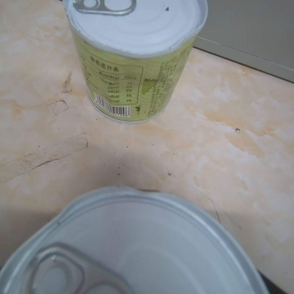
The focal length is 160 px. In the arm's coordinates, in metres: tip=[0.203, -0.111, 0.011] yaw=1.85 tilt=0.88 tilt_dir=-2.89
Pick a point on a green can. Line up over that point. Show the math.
Green can: at (133, 64)
Spot straight below the gripper: (125, 233)
Gap right in the picture ~ 0.002 m
Gap up in the picture ~ 0.071 m
Picture right, in the arm's axes = (cos(yaw), sin(yaw)) = (cos(1.85), sin(1.85)) = (-0.276, 0.961)
Picture up, in the arm's axes = (-sin(yaw), cos(yaw)) = (-0.961, -0.276)
Move = gap right * picture right + gap up * picture up = 0.002 * (-0.276, 0.961) + 0.071 * (-0.961, -0.276) = (-0.069, -0.018) m
New position = tip + move = (0.203, -0.111) + (-0.069, -0.018) = (0.134, -0.129) m
Length of the move = sqrt((-0.069)**2 + (-0.018)**2) = 0.071 m
Already lined up (within 0.02 m)? 0.071 >= 0.02, so no
